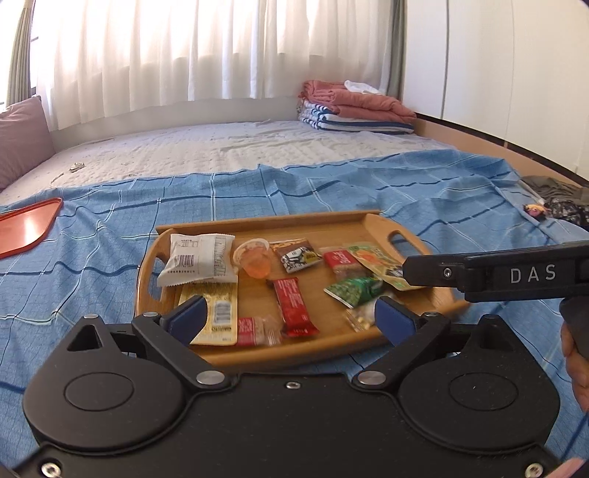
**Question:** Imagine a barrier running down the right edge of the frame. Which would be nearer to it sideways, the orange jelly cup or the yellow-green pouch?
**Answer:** the yellow-green pouch

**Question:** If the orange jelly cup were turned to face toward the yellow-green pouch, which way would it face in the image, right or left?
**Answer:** right

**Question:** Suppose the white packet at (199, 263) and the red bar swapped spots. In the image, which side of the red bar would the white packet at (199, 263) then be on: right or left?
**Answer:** right

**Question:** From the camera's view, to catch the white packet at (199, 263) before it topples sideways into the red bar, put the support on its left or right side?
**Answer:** right

